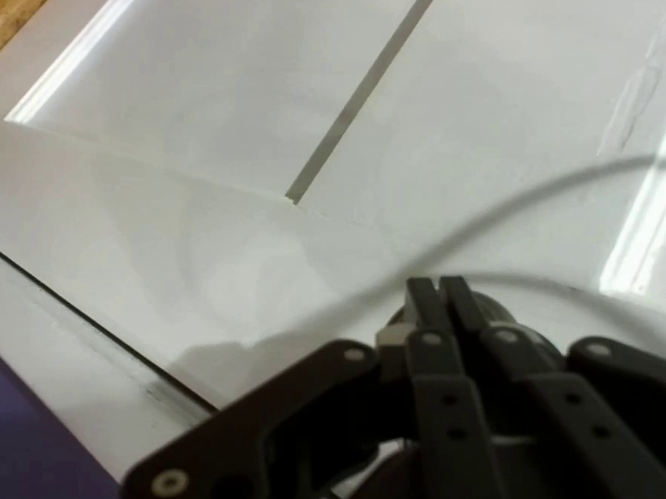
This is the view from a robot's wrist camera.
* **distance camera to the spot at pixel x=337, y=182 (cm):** 33.3
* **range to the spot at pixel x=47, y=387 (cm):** 32.9
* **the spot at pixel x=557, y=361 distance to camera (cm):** 12.5
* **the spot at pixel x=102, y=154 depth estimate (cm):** 49.6
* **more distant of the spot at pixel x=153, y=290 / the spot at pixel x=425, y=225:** spot at pixel x=153, y=290
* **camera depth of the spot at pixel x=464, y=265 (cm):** 25.9
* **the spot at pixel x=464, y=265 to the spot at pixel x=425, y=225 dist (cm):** 3.4
